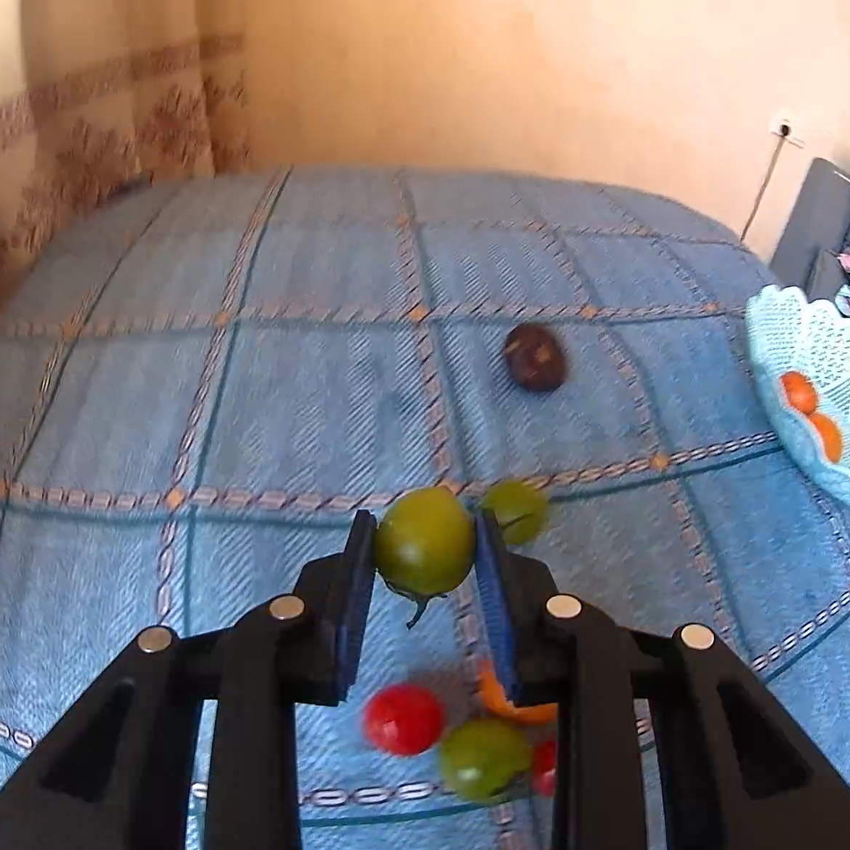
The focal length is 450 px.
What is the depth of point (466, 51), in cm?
77.9
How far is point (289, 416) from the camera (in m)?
0.23
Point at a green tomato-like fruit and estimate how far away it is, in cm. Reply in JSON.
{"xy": [423, 543], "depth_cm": 10.9}
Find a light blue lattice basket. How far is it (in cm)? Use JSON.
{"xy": [793, 334], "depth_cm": 28.4}
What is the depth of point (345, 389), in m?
0.24
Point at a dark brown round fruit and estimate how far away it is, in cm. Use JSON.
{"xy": [536, 360], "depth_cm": 24.5}
